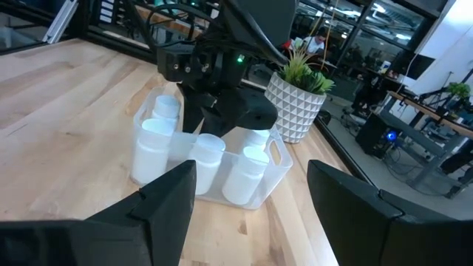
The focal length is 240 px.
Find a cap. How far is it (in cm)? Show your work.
Location: (166, 104)
Opposite edges: (155, 103), (180, 109)
Size in the image = sqrt((180 - 155)^2 + (109 - 103)^2) = 26 px
Actual size ≈ 3.4 cm
Distance from the camera = focal length * actual size / size in the image = 240 * 3.4 / 26 = 31.4 cm
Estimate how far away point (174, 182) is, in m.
0.081
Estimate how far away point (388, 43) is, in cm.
405.5
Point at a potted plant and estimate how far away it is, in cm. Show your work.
Location: (299, 85)
Opposite edges: (270, 80), (319, 108)
Size in the image = sqrt((319 - 270)^2 + (108 - 80)^2) = 56 px
Actual size ≈ 12.5 cm
Distance from the camera = focal length * actual size / size in the image = 240 * 12.5 / 56 = 53.6 cm
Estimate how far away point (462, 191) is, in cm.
307.2
